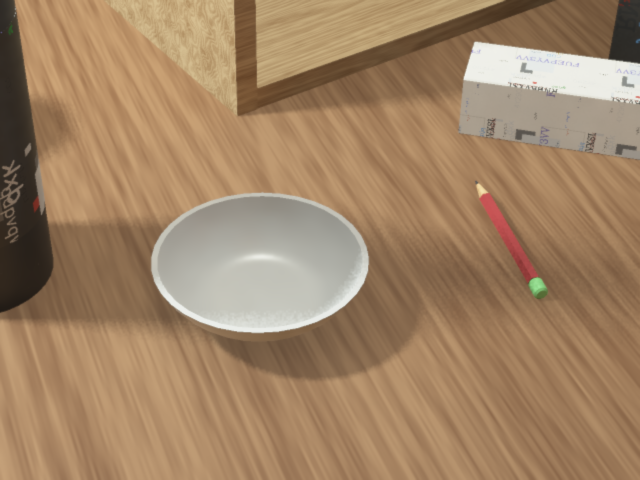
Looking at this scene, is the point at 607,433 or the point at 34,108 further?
the point at 34,108

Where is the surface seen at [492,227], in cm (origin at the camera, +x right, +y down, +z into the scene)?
(9.5, -0.7, 70.9)

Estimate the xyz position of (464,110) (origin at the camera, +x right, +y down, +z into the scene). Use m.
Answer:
(0.086, -0.077, 0.768)

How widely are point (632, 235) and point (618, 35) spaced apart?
16.1 cm

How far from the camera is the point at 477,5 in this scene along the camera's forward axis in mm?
873

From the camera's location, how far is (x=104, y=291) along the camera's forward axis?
0.663m

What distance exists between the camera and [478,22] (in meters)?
0.875

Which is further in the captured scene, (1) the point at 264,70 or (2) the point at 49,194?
(1) the point at 264,70

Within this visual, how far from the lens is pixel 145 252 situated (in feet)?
2.258

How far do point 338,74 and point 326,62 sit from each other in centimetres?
1.4

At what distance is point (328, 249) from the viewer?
2.198ft

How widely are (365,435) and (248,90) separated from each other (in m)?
0.273

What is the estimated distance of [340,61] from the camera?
818 mm

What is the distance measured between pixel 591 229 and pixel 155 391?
0.852ft

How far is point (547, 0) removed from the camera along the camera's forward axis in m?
0.905

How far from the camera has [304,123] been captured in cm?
78.6

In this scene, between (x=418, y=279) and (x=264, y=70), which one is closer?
(x=418, y=279)

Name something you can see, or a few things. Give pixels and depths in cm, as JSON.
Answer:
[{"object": "pencil", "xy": [512, 244], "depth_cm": 68.7}]
